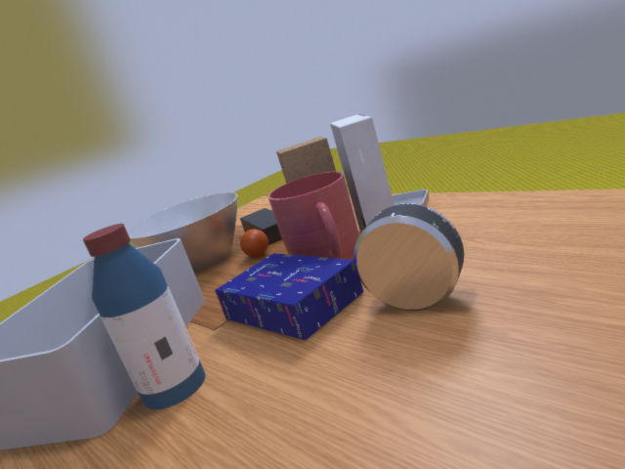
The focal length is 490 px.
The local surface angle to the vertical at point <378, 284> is 0 degrees.
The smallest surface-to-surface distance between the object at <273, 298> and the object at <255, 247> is 9 cm.
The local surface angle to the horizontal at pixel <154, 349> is 90 degrees.
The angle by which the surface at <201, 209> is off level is 67 degrees.
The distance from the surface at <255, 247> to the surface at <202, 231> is 7 cm.
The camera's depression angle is 18 degrees.
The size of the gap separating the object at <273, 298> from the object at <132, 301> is 6 cm.
